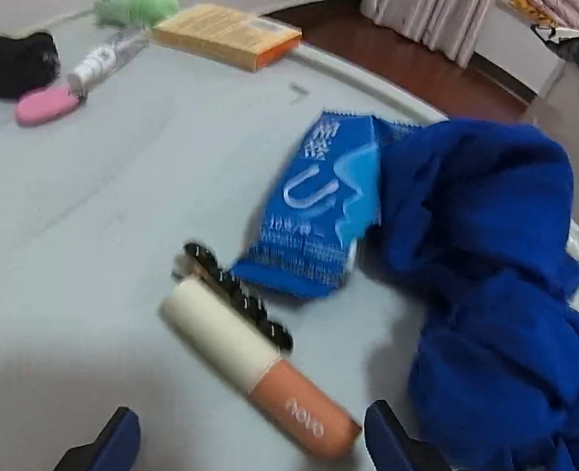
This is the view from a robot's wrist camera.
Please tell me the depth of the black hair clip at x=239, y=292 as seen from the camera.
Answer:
Roughly 0.137 m.
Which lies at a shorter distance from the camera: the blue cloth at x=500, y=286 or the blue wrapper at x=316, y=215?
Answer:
the blue cloth
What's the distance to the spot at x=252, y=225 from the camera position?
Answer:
0.169 m.
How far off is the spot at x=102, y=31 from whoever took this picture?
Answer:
0.288 m, roughly.
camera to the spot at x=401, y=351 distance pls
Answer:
The spot at x=401, y=351 sits about 0.145 m away.
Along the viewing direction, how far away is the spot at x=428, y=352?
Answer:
Looks like 0.115 m.
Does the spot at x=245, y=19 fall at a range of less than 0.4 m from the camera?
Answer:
yes
